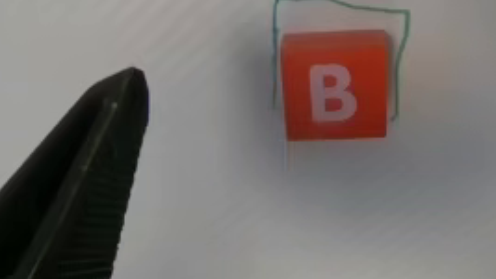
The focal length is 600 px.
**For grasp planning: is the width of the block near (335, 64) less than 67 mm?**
yep

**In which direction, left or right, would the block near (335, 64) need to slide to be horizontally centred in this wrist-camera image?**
left

